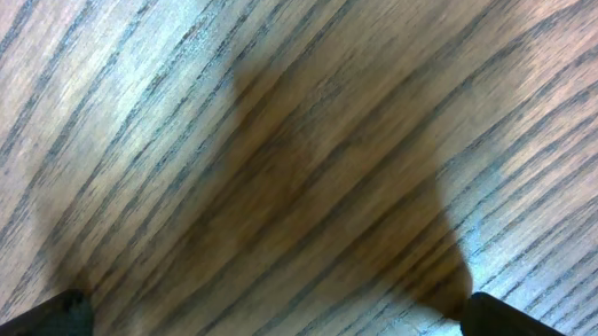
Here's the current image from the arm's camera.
How far away does the point at (512,9) sit from the point where this was shot (cm)?
8 centimetres
How far is the point at (95,304) from where the picture was taken (cm)?
9 centimetres
Tell me the distance from the camera to the point at (469,225). Answer in cm.
9 centimetres
Could you estimate how far the point at (587,203) is from the camera (cm)?
9 centimetres
Let me check the distance from the point at (469,225) to the point at (50,282). Answer in cm.
11 centimetres
how far the point at (369,112) from the point at (587,203)
Answer in cm.
6 centimetres
